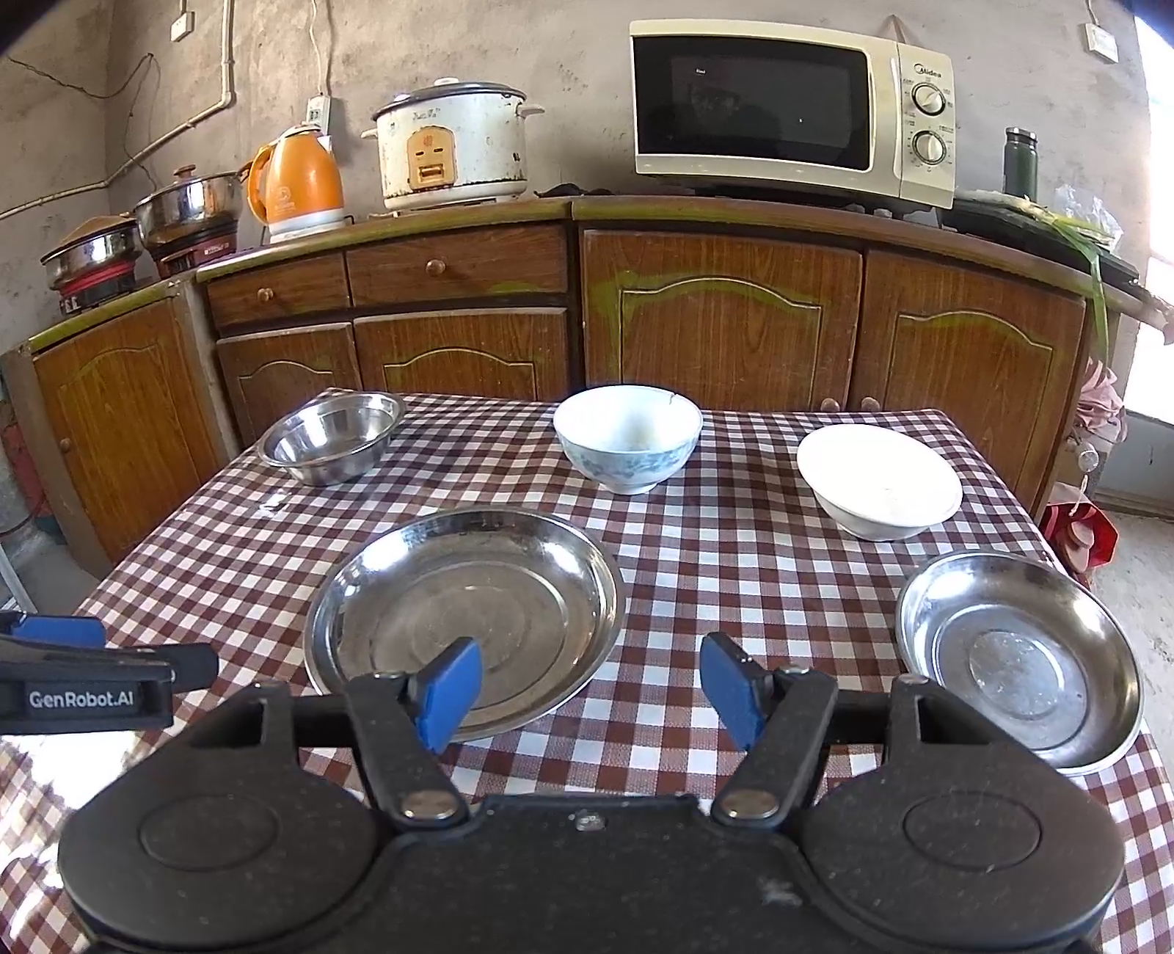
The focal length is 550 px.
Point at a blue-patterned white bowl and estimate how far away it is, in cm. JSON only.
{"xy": [628, 437], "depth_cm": 53.2}
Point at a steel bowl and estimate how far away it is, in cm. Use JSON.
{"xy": [334, 437], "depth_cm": 58.2}
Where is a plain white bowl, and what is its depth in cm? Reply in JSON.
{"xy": [881, 474], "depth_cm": 46.2}
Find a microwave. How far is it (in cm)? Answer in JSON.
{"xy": [793, 111], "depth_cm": 55.4}
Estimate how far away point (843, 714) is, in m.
0.08
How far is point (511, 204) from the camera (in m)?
0.67
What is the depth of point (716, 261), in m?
0.64
